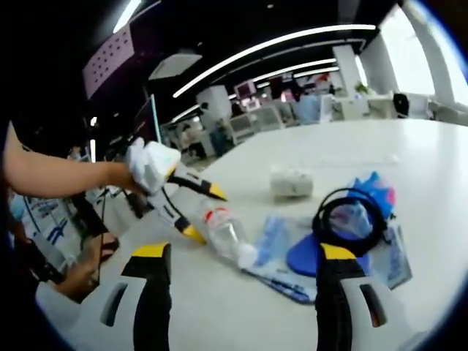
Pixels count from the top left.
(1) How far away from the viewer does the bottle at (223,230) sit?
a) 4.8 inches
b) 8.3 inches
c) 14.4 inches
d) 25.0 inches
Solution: b
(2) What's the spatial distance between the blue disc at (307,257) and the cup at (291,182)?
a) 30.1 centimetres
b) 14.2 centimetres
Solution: b
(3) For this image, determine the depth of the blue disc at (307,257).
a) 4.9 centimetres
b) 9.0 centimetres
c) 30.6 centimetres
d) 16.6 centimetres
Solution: d
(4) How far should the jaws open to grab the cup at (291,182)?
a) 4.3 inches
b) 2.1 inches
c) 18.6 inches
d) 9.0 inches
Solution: b
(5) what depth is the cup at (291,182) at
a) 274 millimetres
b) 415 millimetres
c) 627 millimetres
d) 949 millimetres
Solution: a
